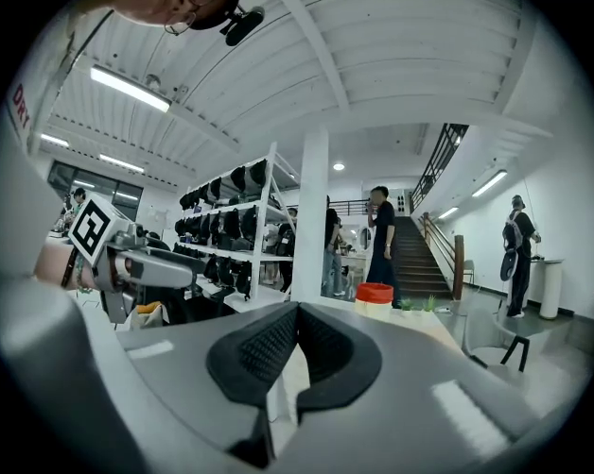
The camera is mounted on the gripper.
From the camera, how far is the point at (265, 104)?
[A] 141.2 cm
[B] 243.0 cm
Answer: A
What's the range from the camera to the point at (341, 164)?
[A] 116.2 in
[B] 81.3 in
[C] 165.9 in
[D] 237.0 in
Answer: D
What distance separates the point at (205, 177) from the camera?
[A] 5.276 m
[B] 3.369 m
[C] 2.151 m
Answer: B
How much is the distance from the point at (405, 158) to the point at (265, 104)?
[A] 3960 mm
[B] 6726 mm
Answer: B
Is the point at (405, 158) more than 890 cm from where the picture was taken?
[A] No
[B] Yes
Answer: A
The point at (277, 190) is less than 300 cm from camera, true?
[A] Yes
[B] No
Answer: A
